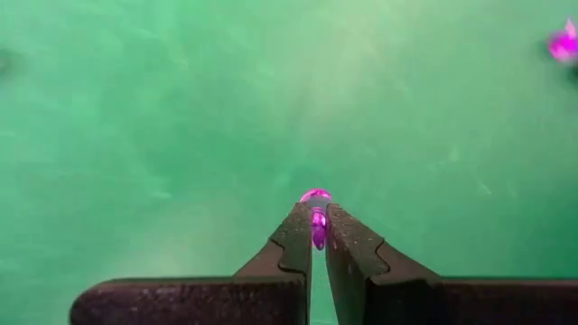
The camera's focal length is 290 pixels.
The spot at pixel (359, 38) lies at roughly 16.6cm from the camera.
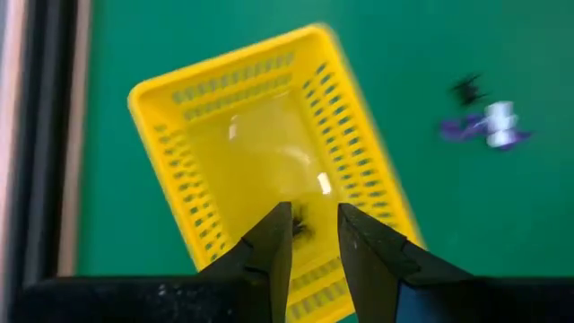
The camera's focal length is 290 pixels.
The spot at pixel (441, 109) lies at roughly 23.4cm from the camera.
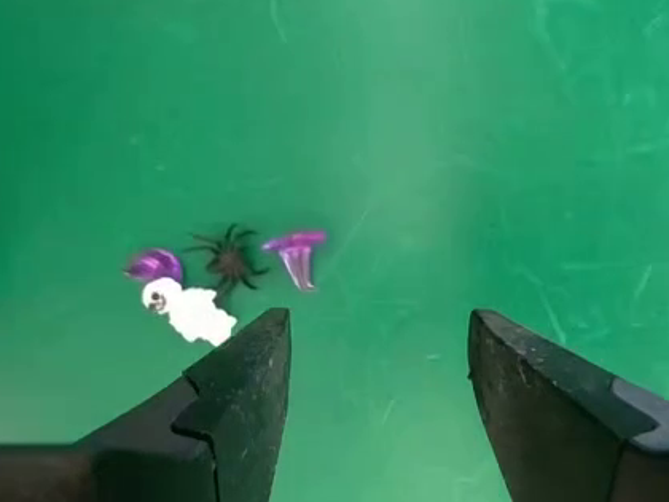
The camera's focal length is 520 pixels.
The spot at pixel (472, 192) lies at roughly 17.5cm from the camera.
